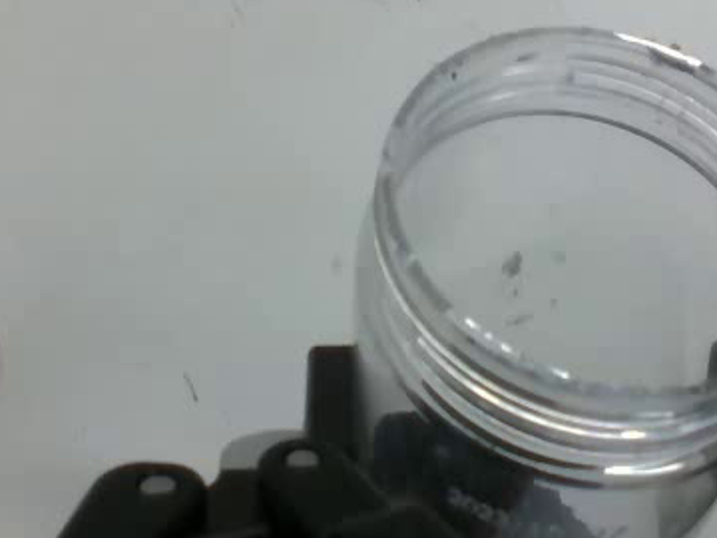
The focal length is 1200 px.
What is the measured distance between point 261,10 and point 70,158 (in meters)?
0.105

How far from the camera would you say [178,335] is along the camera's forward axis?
1.296ft

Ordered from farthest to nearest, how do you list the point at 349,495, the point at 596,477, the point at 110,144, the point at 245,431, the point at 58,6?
the point at 58,6 → the point at 110,144 → the point at 245,431 → the point at 596,477 → the point at 349,495

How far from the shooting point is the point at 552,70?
185 millimetres

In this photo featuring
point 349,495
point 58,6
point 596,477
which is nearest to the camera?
point 349,495

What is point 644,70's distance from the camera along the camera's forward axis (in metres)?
0.185

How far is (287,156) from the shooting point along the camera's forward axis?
0.443 meters

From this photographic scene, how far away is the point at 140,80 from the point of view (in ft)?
1.499

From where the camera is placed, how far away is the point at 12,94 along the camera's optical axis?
448 mm

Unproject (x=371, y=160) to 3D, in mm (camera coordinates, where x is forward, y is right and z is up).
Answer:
(445, 5, 40)

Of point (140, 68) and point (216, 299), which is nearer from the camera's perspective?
point (216, 299)

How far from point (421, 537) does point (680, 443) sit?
5.1 cm

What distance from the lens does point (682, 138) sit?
18.6 cm

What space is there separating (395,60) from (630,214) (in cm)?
29.6

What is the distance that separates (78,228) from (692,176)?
273mm

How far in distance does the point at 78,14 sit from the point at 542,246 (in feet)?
1.079

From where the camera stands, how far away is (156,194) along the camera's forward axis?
42.7 cm

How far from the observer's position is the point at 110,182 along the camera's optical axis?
42.8 centimetres

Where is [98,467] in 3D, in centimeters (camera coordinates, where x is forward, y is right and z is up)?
(36.7, -7.9, -6.0)

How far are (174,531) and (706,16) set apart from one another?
1.408 ft

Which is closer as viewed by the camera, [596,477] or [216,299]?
[596,477]

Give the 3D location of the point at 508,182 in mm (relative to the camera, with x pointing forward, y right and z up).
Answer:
(189, 24, 14)

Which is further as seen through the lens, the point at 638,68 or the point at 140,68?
the point at 140,68
